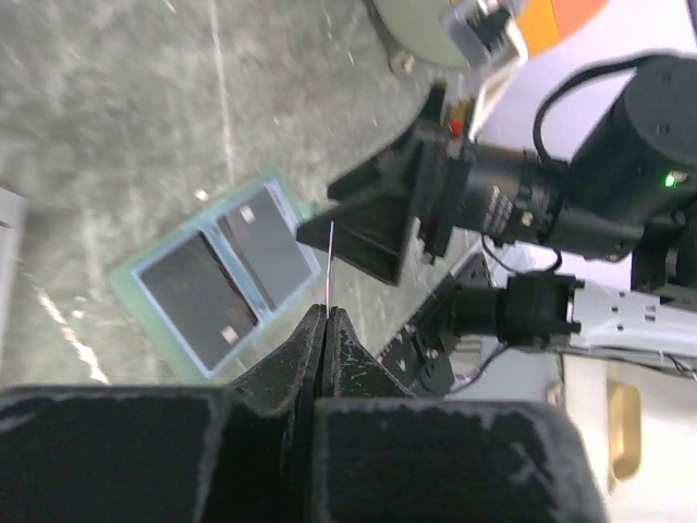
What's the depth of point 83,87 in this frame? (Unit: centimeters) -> 25.2 centimeters.
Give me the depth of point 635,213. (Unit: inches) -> 8.5 inches.
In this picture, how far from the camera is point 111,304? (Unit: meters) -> 0.260 meters.
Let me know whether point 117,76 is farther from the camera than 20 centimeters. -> Yes.
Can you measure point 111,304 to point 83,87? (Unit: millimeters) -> 131 millimeters.
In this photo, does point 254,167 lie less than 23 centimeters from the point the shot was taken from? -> No.
